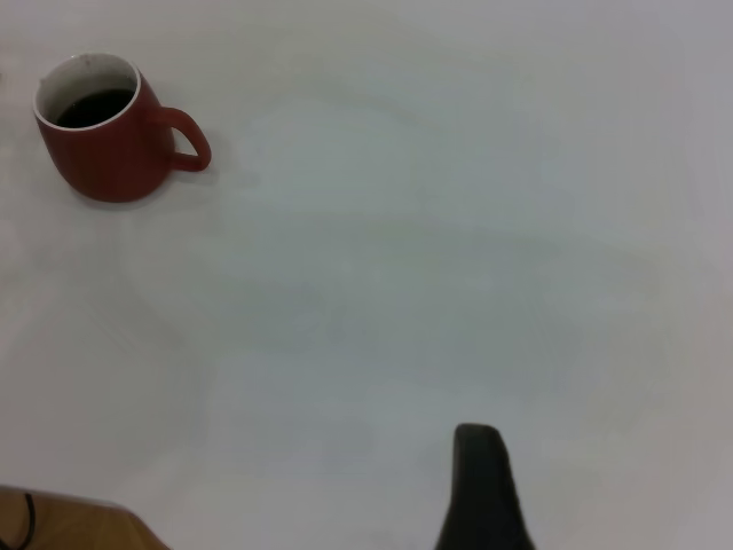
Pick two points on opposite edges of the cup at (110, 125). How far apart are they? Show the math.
Physical span ~ 9.7 cm
Opposite edges: (49, 154), (159, 103)
Span in pixels = sqrt((159 - 49)**2 + (154 - 103)**2) = 121 px
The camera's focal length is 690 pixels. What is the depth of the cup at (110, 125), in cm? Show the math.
Depth = focal length * physical span / span in pixels = 690 * 9.7 / 121 = 55.3 cm
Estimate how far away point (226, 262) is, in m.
0.561
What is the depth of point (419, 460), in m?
0.480
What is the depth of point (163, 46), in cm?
68.0
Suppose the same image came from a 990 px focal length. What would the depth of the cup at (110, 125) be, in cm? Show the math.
Depth = focal length * physical span / span in pixels = 990 * 9.7 / 121 = 79.4 cm
